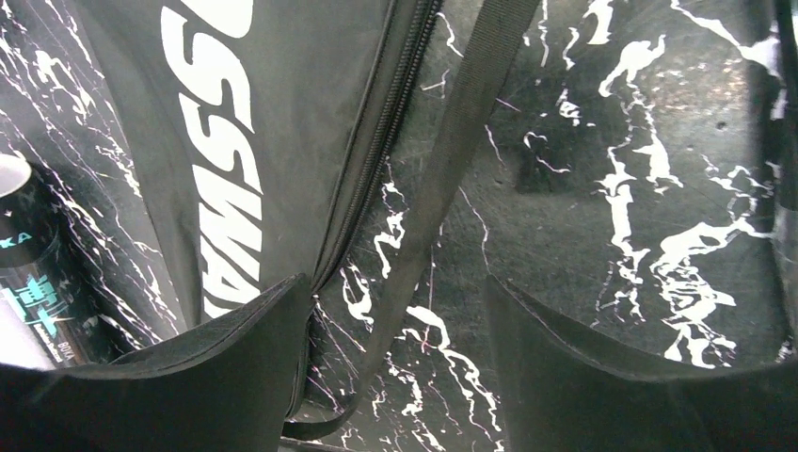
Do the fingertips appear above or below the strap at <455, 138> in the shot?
Below.
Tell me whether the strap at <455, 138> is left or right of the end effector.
Right!
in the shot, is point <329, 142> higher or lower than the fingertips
Higher.
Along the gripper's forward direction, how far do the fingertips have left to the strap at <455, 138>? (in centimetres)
6.3 centimetres.
